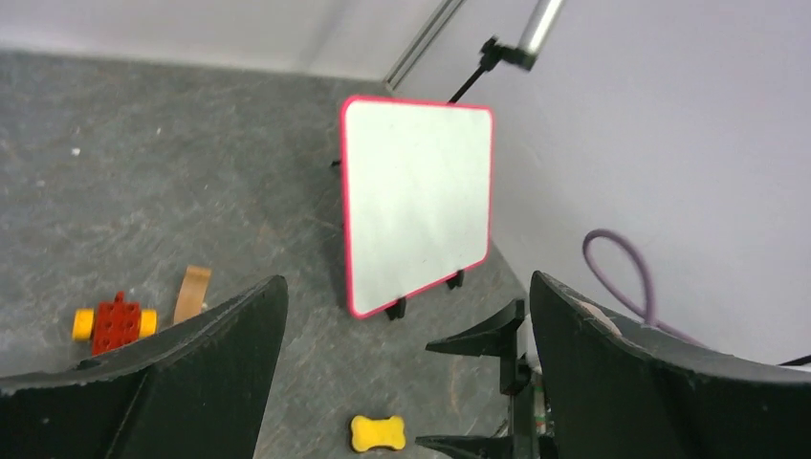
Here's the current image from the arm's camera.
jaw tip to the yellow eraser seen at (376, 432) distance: 39.5 centimeters.
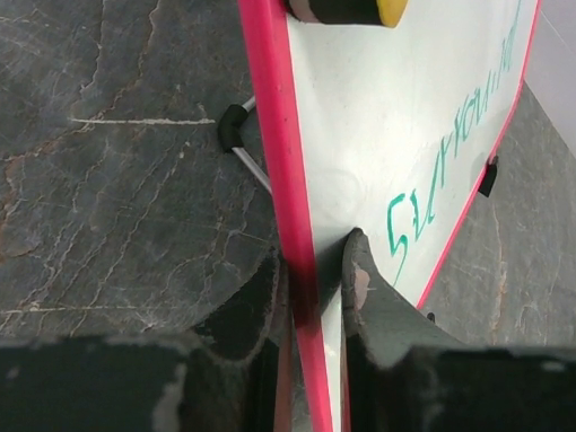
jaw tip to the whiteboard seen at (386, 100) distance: 4.8 centimeters.
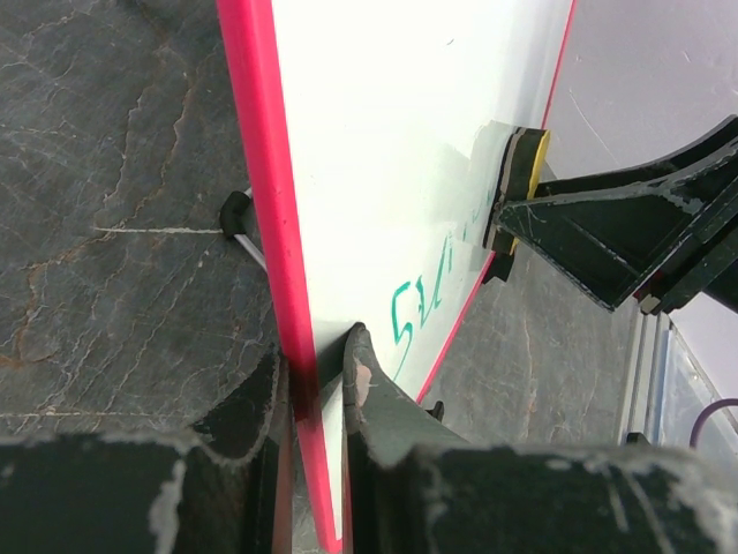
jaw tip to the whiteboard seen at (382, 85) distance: 7.4 centimeters.
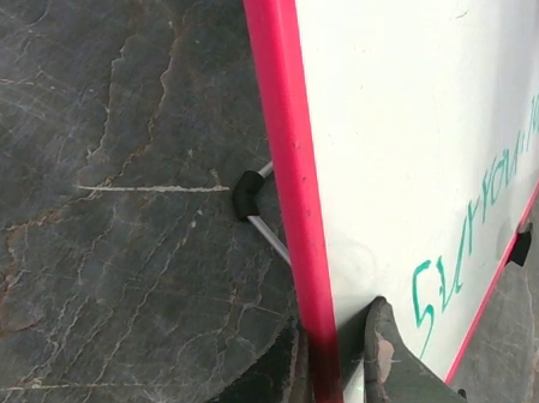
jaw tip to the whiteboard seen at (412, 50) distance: 7.3 centimeters.
